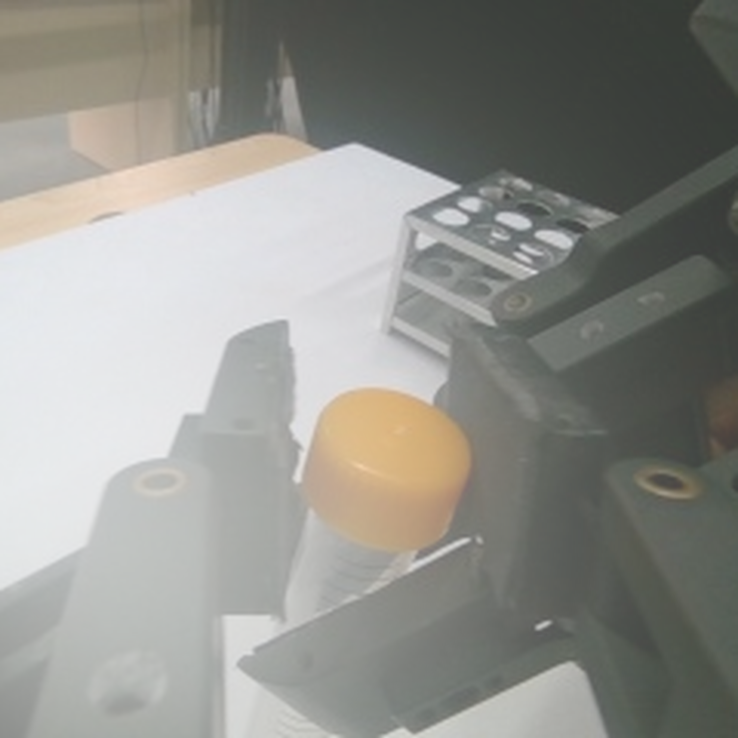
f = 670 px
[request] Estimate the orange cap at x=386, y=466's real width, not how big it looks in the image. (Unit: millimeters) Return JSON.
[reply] {"answer_mm": 21}
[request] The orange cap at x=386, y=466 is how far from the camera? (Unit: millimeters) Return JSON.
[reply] {"answer_mm": 87}
